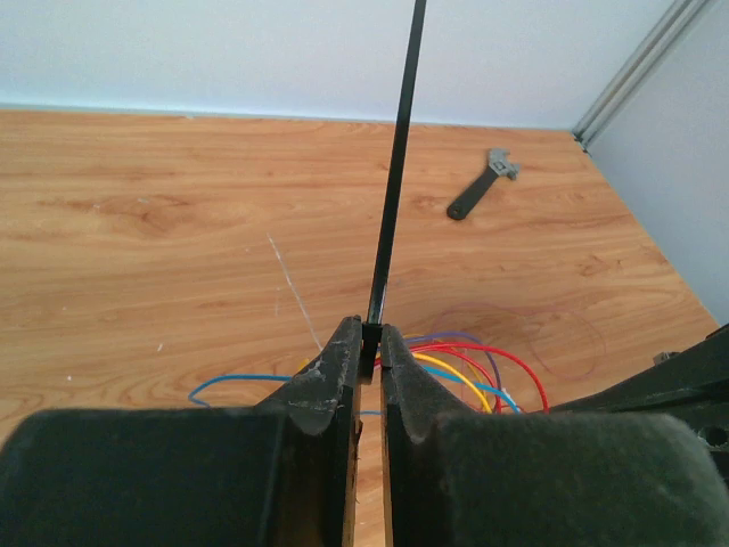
**Quick one: depth of the surface at (284,153)? Answer in a sentence.**
The scene depth at the surface at (284,153) is 53.5 centimeters.

**What's the depth of the surface at (664,239) in this frame? Answer in a sentence.**
The surface at (664,239) sits 70.6 centimeters from the camera.

**Please determine how far apart the surface at (477,121) and the surface at (625,220) are. Answer in a sentence.**
The distance from the surface at (477,121) to the surface at (625,220) is 27.8 centimeters.

**What is the true 3D distance from the surface at (664,239) to the surface at (519,214)? Answer in a sentence.**
The vector from the surface at (664,239) to the surface at (519,214) has a length of 28.9 centimeters.

**The surface at (219,442) — depth? Answer in a sentence.**
The surface at (219,442) appears at a camera distance of 3.4 centimeters.

**Say the depth of the surface at (477,121). Answer in a sentence.**
The surface at (477,121) appears at a camera distance of 72.8 centimeters.

**Pick the farther one: the surface at (272,278) or the surface at (519,214). Answer in a sentence.**
Depth comparison of the surface at (272,278) and the surface at (519,214): the farther is the surface at (519,214).

**Distance from camera to the surface at (625,220): does it exceed 40 centimeters?**
Yes.

